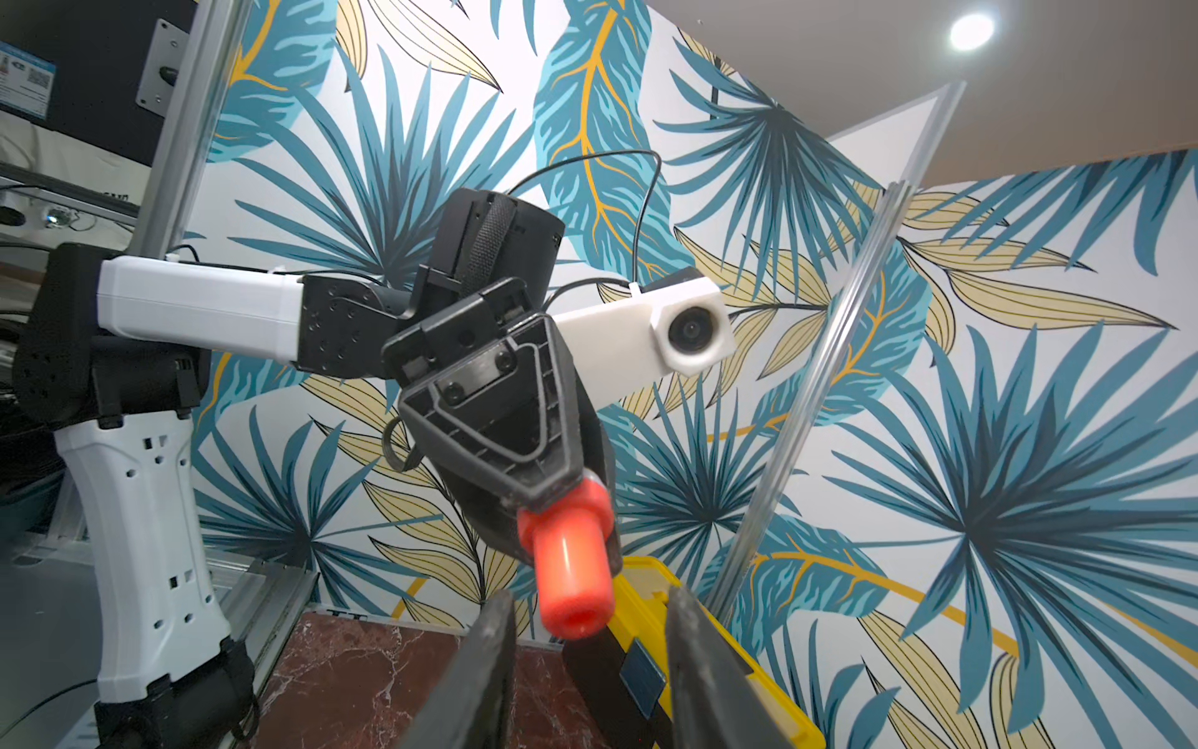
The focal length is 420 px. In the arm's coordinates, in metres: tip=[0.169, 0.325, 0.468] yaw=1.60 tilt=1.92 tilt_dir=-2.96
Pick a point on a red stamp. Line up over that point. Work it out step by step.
Red stamp: at (569, 570)
Where the gripper would land: (591, 608)
Offset right in the image ≈ -0.008 m
Offset up in the image ≈ 0.003 m
Image right, in the arm's axes = (cos(yaw), sin(yaw)) = (cos(1.60), sin(1.60)) = (-0.029, 1.000)
Image up, in the arm's axes = (-sin(yaw), cos(yaw)) = (-1.000, -0.029)
Move = offset right · image right + offset up · image up = -0.008 · (-0.029, 1.000) + 0.003 · (-1.000, -0.029) = (-0.003, -0.008) m
Goal = tip + move = (0.169, 0.325) + (-0.003, -0.008) = (0.166, 0.317) m
Distance to move = √((-0.003)² + (-0.008)²) = 0.009 m
Lined up before moving (within 0.02 m)? 0.009 < 0.02, so yes
